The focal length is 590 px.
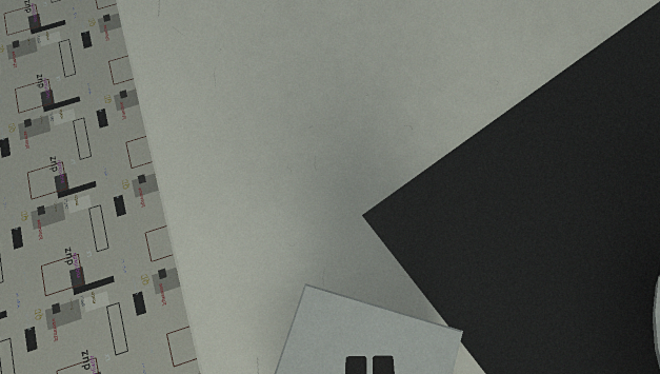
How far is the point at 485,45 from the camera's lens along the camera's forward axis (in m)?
0.345

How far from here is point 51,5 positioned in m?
1.198

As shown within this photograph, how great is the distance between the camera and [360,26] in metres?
0.357

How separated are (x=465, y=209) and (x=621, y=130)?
3.92 inches

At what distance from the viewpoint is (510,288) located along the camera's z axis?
0.966 ft

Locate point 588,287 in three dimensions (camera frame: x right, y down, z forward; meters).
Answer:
(0.131, 0.051, 0.291)

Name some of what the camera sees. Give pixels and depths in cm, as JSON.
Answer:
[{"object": "box", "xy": [320, 373], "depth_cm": 20.0}]

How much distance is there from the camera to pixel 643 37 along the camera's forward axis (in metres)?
0.337

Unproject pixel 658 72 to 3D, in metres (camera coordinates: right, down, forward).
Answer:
(0.189, -0.066, 0.329)

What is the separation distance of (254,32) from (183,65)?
4.6cm

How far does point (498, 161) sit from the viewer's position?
0.319 metres

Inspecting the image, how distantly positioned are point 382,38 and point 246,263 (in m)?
0.155

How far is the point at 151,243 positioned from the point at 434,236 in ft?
2.577

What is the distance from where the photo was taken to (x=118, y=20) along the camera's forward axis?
117.2 centimetres

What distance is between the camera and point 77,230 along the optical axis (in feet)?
3.370
